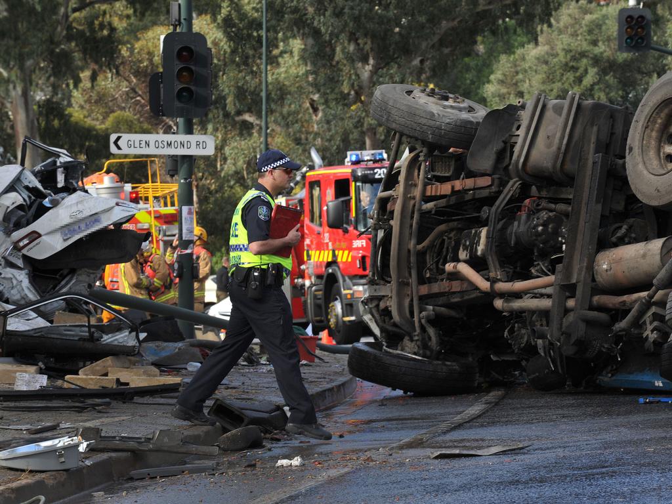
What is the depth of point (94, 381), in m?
17.297
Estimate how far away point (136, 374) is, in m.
18.156
